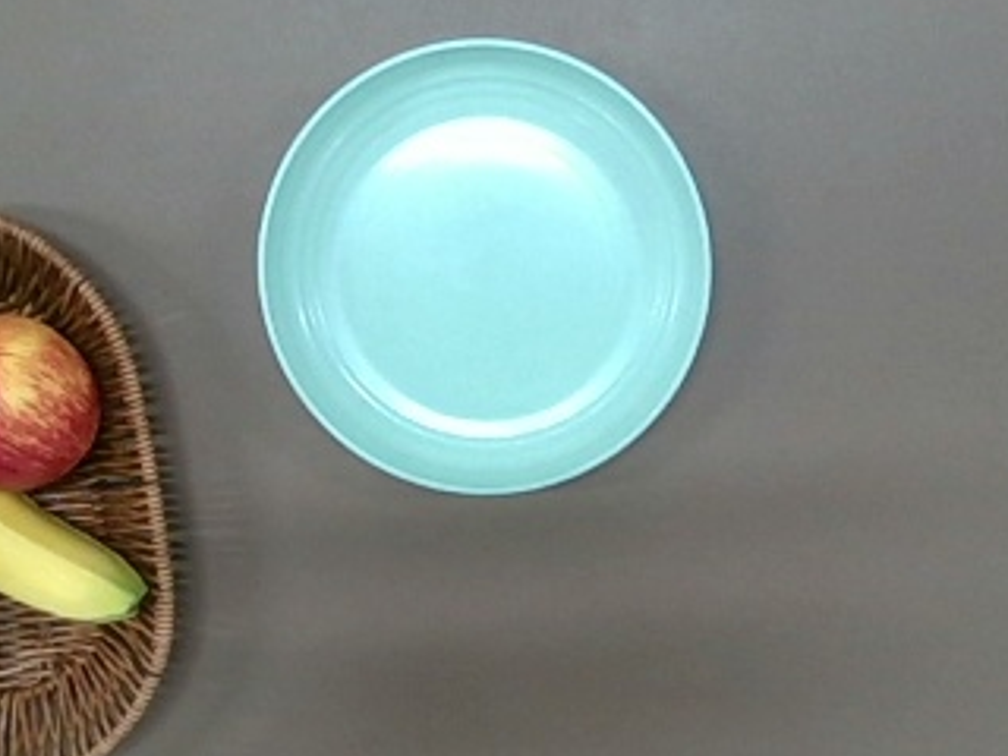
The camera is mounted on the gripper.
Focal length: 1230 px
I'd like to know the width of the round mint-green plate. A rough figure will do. 0.20 metres
